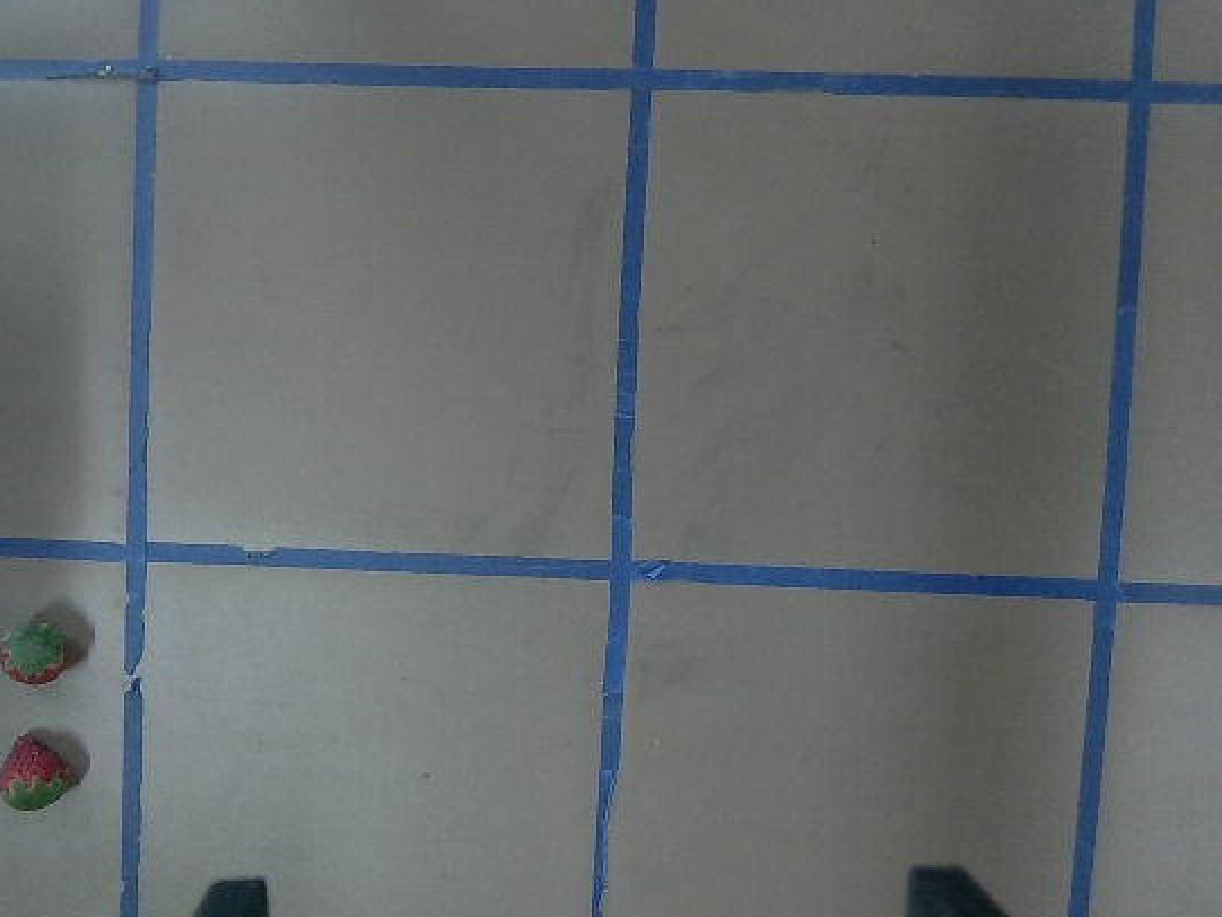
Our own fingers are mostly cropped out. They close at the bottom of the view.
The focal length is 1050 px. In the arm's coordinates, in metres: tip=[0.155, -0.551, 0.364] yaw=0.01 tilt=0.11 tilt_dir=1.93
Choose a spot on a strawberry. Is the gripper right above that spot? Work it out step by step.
Strawberry: at (35, 775)
Where the gripper would land: (563, 632)
Error right in the image ≈ -0.262 m
Error up in the image ≈ -0.064 m
Image right, in the arm's axes = (cos(yaw), sin(yaw)) = (cos(0.01), sin(0.01)) = (1.000, 0.010)
Image up, in the arm's axes = (-sin(yaw), cos(yaw)) = (-0.010, 1.000)
Move = error right × image right + error up × image up = -0.262 × (1.000, 0.010) + (-0.064) × (-0.010, 1.000) = (-0.261, -0.067) m
Goal = tip + move = (0.155, -0.551) + (-0.261, -0.067) = (-0.106, -0.618) m
Length of the move = √((-0.261)² + (-0.067)²) = 0.269 m
Lined up (within 0.02 m)? 0.269 ≥ 0.02, so no
